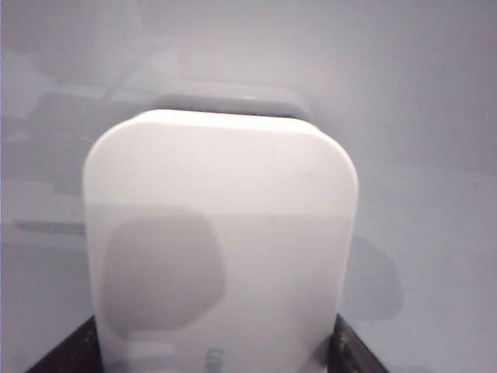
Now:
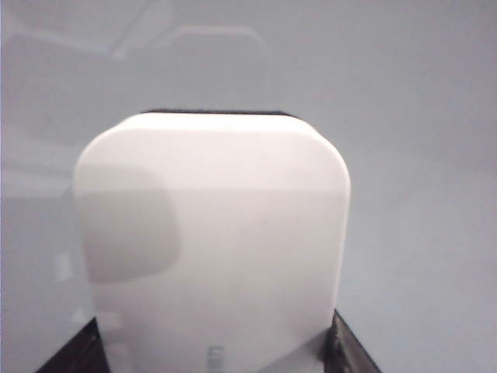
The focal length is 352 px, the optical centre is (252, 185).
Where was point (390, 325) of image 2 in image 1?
out of view
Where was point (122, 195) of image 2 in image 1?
moved
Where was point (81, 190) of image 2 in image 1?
moved
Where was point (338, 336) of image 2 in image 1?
on the gripper
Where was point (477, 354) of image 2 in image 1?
out of view
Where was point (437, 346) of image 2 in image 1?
out of view
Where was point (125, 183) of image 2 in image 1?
moved
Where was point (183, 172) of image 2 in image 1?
moved
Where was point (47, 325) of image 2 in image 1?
out of view
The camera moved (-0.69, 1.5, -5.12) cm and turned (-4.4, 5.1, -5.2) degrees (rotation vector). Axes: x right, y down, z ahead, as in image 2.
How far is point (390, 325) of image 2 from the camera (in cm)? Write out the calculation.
Same point in image 1: out of view, so can't triangulate
Depth by eye ≈ 22.5 cm
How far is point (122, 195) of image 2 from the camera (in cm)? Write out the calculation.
Same point in image 1: it moved, so can't triangulate
Depth by eye ≈ 7.0 cm
